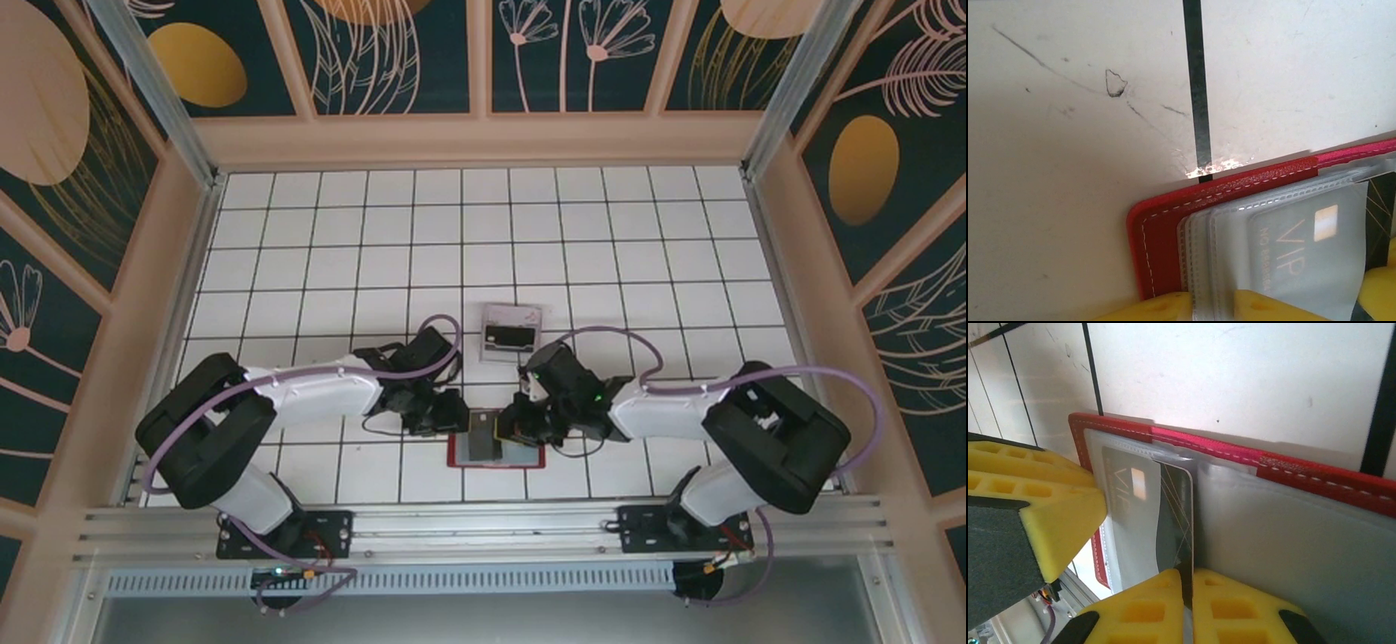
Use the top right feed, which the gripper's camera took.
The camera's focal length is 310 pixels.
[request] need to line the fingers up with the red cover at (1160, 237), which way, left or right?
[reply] Left
